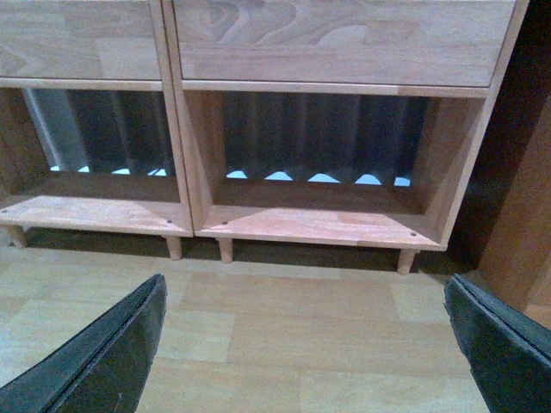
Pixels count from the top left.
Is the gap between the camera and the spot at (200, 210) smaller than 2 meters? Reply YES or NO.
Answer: YES
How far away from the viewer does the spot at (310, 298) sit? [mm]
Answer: I'd say 822 millimeters.
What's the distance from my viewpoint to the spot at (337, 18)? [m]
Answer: Looks like 0.555 meters.
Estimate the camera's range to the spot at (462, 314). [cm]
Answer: It's 9.2 centimeters away.
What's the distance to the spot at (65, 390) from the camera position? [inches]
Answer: Close to 2.4 inches.
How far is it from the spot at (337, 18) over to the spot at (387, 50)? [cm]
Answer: Looks like 9.9 centimeters.
